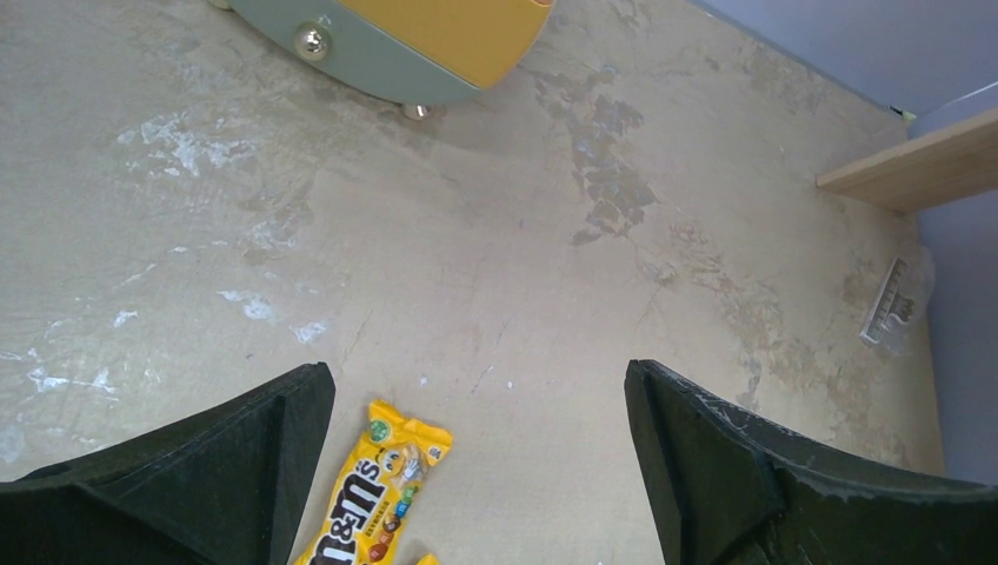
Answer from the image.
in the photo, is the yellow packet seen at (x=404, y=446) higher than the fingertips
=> no
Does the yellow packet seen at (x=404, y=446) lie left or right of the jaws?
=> left
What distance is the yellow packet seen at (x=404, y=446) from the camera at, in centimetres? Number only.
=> 33.6
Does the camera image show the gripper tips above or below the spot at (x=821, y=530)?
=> above
